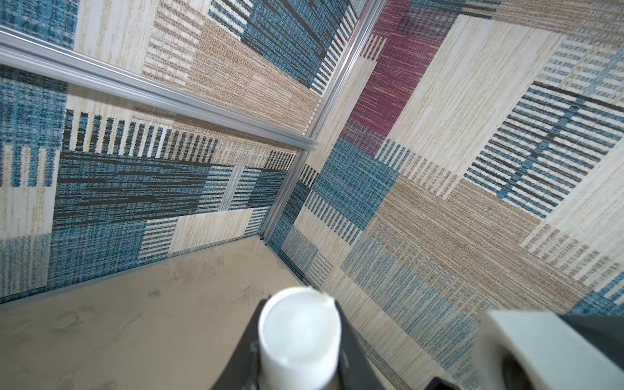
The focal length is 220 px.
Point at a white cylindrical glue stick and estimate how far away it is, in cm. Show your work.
Position in the image: (300, 318)
Opposite edges: (258, 338), (340, 338)
Size in pixels = 340 - 258 = 82 px
Physical size ≈ 2.3 cm
Depth = focal length · physical size / size in pixels = 220 · 2.3 / 82 = 6.2 cm
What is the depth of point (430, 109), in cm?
55.0
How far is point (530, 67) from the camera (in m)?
0.447
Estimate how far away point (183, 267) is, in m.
0.551
